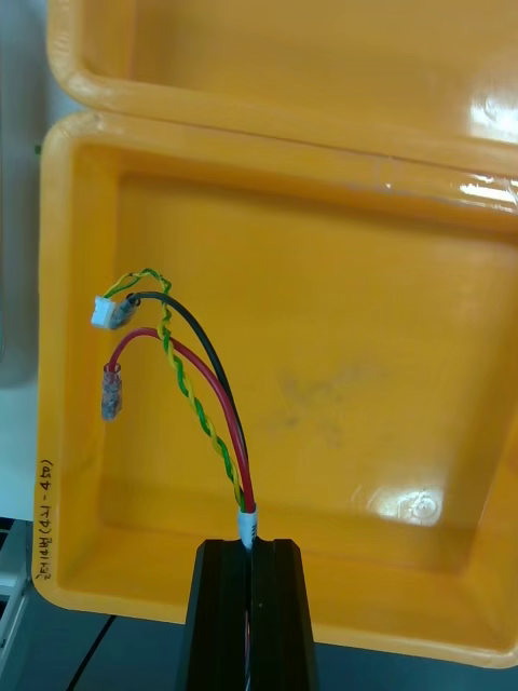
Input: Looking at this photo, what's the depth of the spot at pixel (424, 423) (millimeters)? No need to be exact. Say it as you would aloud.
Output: Three hundred twelve millimetres
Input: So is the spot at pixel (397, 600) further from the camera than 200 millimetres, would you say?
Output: Yes
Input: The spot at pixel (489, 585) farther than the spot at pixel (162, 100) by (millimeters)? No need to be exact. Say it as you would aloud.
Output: One hundred eleven millimetres
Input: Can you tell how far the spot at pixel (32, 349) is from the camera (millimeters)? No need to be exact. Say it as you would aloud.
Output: Three hundred seven millimetres
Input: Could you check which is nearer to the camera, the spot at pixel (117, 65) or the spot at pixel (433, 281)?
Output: The spot at pixel (117, 65)
